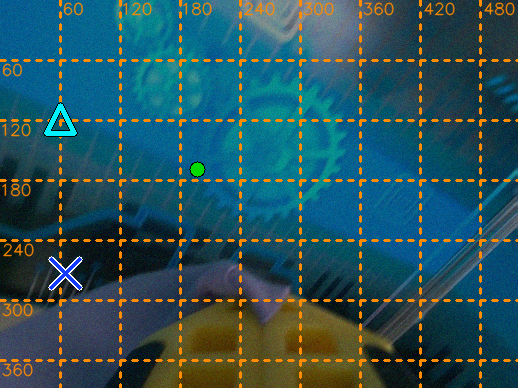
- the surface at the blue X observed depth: 24 inches
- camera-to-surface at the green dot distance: 23 inches
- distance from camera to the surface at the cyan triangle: 19 inches
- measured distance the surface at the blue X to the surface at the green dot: 14 inches
